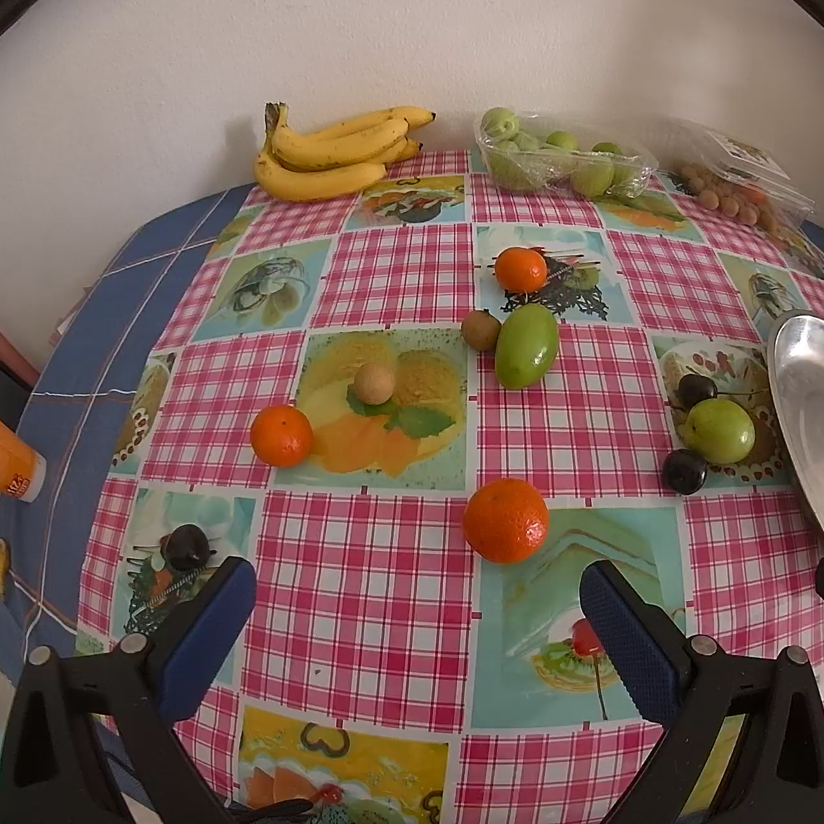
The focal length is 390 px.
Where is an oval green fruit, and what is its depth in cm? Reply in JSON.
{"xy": [525, 345], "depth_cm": 20.6}
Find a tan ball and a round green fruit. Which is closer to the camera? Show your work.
Tan ball: at (373, 383), depth ≈ 22.3 cm
Round green fruit: at (717, 431), depth ≈ 16.6 cm
Depths: 16.6 < 22.3
Answer: round green fruit
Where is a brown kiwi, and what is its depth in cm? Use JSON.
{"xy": [480, 329], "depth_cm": 22.8}
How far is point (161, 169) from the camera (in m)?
0.403
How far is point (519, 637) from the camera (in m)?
0.168
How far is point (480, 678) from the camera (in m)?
0.162
